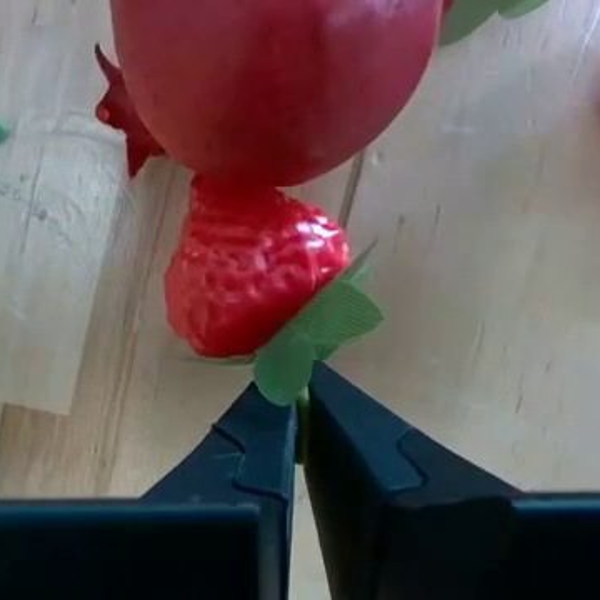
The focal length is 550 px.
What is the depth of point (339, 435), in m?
0.074
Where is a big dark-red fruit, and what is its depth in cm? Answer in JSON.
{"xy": [267, 75], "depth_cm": 6.7}
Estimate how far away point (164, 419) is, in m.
0.113
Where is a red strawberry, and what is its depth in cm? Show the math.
Position in the image: (245, 274)
Endpoints: (174, 253), (315, 294)
Span in pixels = sqrt((315 - 174)^2 + (294 - 253)^2) = 147 px
True span ≈ 2.5 cm
Depth = focal length * true span / span in pixels = 550 * 2.5 / 147 = 9.4 cm
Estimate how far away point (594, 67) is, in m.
0.112
